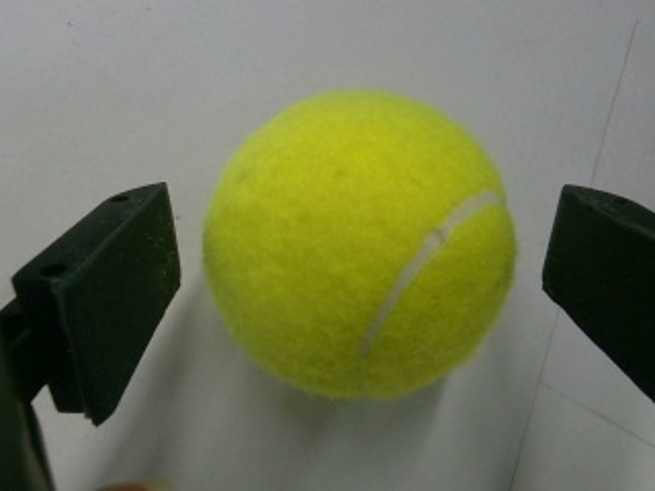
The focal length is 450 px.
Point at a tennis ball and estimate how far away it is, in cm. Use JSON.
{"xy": [359, 230], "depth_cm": 6.9}
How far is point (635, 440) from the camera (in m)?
0.13
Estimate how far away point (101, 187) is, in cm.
12.9
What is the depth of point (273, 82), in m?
0.16
